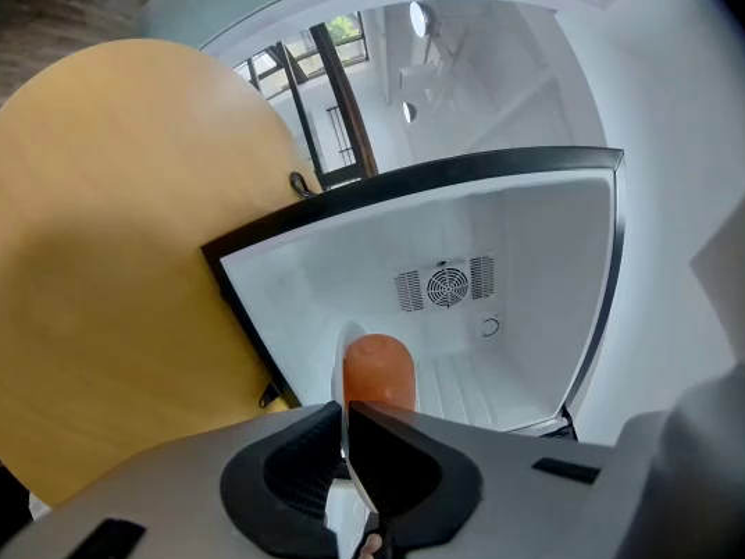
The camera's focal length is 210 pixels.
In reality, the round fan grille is 8.0 cm wide.
